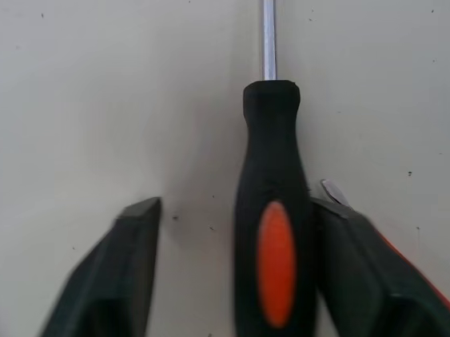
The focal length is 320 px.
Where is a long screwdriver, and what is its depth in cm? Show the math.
Location: (274, 259)
Endpoints: (238, 186), (306, 186)
Span in pixels = 306 - 238 = 68 px
Physical span ~ 1.9 cm
Depth = focal length * physical span / span in pixels = 320 * 1.9 / 68 = 8.9 cm
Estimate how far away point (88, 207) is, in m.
0.102
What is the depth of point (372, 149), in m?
0.098
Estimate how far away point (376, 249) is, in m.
0.068
